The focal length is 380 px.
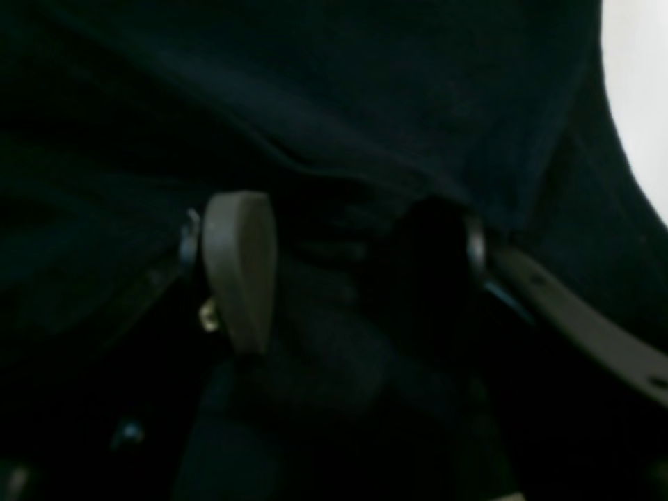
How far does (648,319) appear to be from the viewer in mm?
112

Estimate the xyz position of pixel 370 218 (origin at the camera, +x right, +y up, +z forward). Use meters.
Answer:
(0.011, 0.009, 0.112)

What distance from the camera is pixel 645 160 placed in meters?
0.118

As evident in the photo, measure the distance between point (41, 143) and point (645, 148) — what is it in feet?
0.624

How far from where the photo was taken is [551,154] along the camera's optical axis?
0.115 metres

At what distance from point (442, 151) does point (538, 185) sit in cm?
3.1

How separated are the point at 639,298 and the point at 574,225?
0.029 meters

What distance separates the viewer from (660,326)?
0.112 metres

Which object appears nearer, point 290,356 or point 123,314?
point 123,314

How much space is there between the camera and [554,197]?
0.380 feet

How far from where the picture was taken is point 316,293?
11.3cm

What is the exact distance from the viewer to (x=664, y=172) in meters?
0.119

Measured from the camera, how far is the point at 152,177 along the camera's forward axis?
0.121 meters

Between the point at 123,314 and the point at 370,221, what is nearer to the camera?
the point at 123,314

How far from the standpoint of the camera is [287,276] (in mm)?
114

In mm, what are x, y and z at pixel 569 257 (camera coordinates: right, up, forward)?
(73, -2, 115)

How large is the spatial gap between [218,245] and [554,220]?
9.9cm

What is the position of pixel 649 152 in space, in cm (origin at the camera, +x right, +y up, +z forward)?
(10.1, 3.2, 11.8)

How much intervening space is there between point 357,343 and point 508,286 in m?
0.049

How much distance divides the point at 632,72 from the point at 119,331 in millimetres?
158
